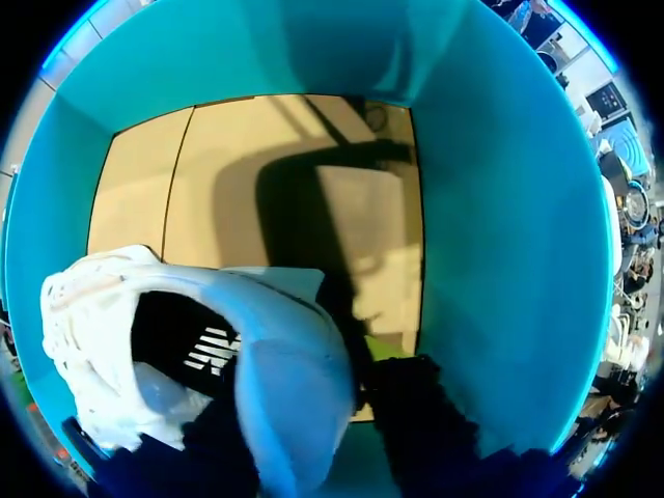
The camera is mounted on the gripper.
the spot at pixel 413,166 depth value:
16.2 centimetres.
nearer of the box wall at pixel 498,229 and the spot at pixel 319,263:
The box wall at pixel 498,229.
the spot at pixel 515,212 distance to camera:
6.8 centimetres.
camera-to-spot at pixel 166,239 distance:
14.6 centimetres.
the spot at pixel 321,134 to the box wall at pixel 498,229 straight line:
14.5 centimetres.
range to the spot at pixel 237,132:
15.5 centimetres.
Euclidean distance the spot at pixel 515,212 to the spot at pixel 350,229:
10.9 centimetres.
